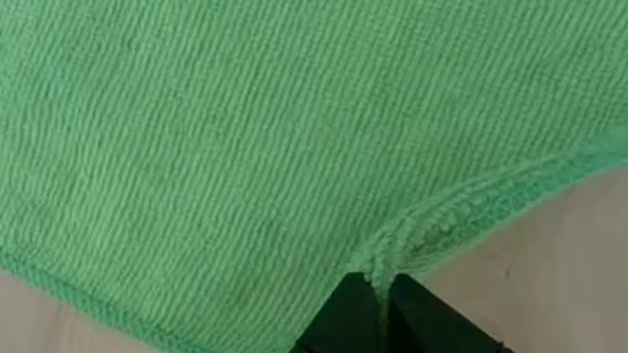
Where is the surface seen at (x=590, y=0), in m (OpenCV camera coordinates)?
(0.061, -0.038, 0.125)

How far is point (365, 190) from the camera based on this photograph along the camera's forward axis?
0.14 metres

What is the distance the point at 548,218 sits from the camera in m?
0.13

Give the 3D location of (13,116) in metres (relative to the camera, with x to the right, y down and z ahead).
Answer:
(-0.078, -0.015, 0.149)

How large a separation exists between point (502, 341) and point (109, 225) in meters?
0.10

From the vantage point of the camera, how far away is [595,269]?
0.13 metres

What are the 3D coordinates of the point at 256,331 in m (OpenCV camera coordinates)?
(-0.014, 0.039, 0.140)

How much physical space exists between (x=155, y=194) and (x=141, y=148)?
12mm

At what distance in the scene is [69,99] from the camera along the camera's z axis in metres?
0.15

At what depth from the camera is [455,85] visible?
0.13 m

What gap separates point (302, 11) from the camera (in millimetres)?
137

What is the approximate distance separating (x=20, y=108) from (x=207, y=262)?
2.50 inches

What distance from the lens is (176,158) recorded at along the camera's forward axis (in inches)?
5.61

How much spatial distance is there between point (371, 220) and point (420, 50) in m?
0.04

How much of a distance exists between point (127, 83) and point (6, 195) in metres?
0.04

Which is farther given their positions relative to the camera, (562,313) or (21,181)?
(21,181)

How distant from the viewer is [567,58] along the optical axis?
12.7cm

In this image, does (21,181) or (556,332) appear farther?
(21,181)

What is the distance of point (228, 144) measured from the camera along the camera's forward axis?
141 millimetres

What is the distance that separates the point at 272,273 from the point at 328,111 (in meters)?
0.04
